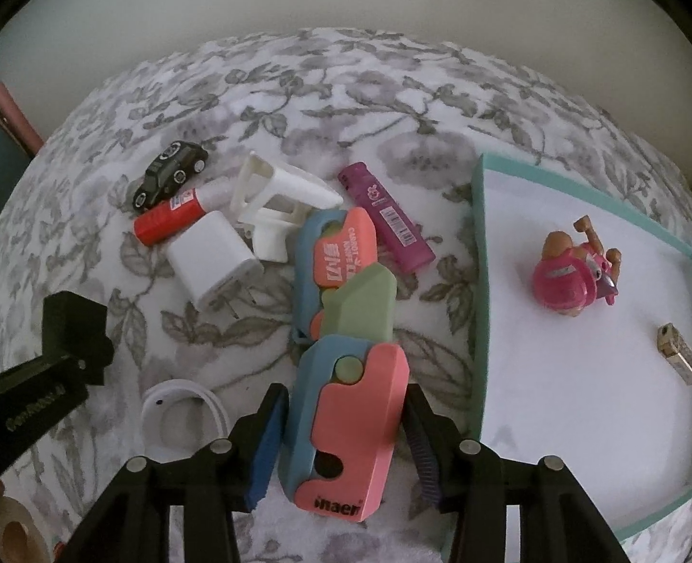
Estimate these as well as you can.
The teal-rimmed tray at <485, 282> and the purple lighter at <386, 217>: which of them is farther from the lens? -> purple lighter
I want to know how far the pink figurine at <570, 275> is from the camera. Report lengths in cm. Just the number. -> 12
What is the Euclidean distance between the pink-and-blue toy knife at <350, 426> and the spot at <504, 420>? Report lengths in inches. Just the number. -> 4
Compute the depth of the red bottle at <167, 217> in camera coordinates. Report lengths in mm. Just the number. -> 165
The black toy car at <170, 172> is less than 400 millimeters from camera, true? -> yes
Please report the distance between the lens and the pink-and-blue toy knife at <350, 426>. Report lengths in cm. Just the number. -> 9
